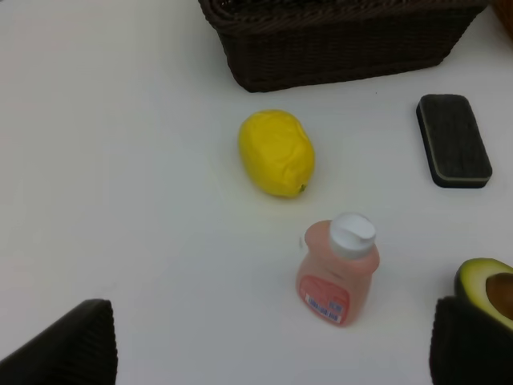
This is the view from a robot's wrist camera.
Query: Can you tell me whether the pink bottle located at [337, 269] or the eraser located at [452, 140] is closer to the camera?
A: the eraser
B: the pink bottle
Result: B
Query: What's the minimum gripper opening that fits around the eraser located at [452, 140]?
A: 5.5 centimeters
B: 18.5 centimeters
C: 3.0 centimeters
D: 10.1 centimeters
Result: A
